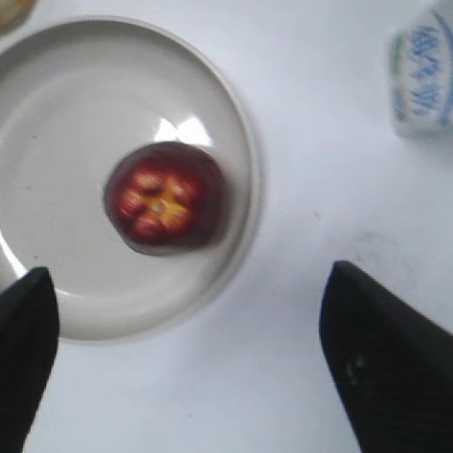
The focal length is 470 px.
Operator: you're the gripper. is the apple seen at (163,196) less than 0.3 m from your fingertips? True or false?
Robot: True.
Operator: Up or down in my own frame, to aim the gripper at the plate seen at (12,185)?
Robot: Shift down.
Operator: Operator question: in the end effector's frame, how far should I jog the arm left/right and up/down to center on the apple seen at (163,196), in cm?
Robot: It's 1 cm left and 3 cm down in the gripper's frame.
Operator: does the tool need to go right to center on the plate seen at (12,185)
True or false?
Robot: False.
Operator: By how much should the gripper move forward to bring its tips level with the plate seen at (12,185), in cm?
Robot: About 20 cm, forward only.
